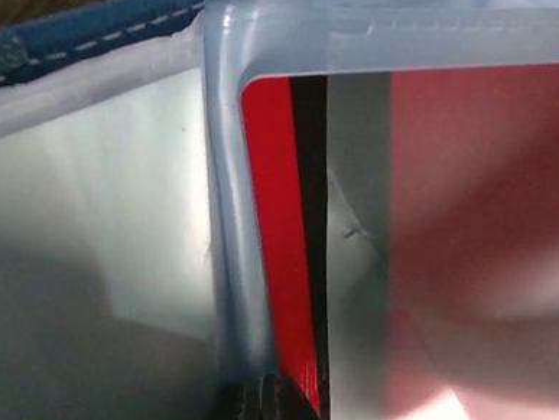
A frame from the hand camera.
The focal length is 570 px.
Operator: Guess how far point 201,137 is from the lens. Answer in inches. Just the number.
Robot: 2.6
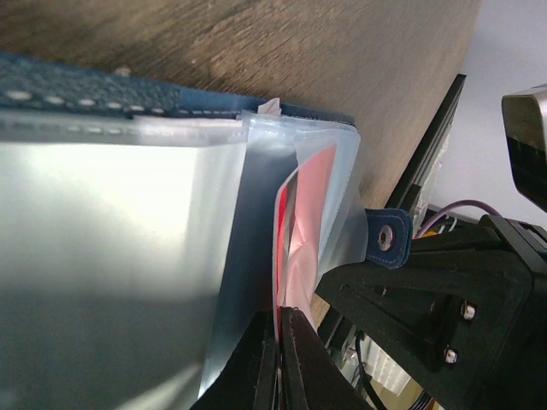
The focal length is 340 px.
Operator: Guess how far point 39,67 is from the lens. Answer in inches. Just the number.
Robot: 1.5
